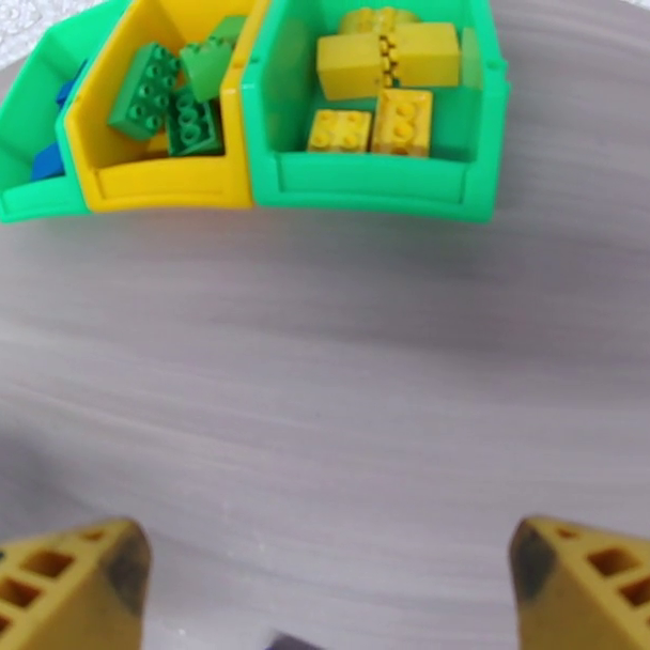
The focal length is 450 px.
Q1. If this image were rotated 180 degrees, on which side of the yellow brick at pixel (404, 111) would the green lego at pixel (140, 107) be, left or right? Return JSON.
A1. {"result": "right"}

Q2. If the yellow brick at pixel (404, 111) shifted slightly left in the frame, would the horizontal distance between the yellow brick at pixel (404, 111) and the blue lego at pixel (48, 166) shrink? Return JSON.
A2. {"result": "yes"}

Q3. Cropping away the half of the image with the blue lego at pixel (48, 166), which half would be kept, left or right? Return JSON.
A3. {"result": "right"}

